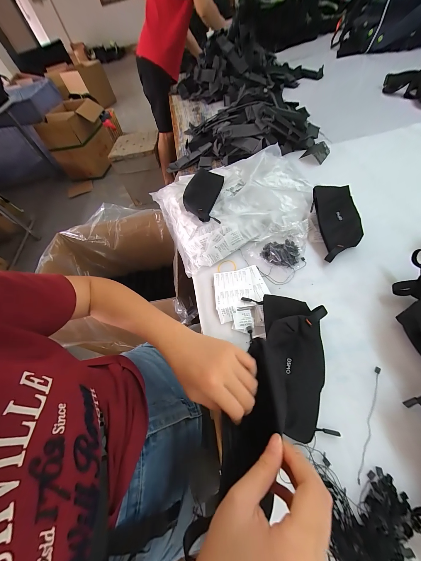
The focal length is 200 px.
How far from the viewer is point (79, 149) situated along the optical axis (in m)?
2.159

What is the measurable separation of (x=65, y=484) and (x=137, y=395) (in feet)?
0.432

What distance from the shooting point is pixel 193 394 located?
244 millimetres

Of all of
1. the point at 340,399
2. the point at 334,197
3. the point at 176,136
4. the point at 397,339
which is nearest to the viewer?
the point at 340,399

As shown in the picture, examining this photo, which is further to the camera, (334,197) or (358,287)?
(334,197)

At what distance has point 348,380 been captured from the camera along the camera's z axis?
0.354m

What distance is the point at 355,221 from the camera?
49.0 centimetres

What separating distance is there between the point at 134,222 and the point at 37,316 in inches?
32.02

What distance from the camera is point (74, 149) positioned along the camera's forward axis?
2.148 m

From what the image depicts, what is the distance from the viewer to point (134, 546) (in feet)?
0.749

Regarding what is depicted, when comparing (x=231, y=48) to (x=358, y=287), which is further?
(x=231, y=48)

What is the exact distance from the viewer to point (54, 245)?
94.8 cm

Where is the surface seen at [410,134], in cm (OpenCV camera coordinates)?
(73.6, -53.7, 73.5)

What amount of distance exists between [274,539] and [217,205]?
0.588 meters

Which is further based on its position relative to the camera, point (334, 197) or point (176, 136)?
point (176, 136)

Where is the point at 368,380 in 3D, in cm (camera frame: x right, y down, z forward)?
(27.8, 17.6, 35.1)

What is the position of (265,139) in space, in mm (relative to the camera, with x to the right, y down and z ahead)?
(204, -522, 735)

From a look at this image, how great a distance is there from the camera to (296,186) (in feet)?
1.991

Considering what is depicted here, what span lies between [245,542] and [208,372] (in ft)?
0.386

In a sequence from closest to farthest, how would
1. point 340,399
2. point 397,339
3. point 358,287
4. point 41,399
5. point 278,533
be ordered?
1. point 278,533
2. point 41,399
3. point 340,399
4. point 397,339
5. point 358,287

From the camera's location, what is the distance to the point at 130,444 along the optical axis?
257 mm

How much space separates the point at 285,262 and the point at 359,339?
0.701 feet

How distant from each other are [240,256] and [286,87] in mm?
1397
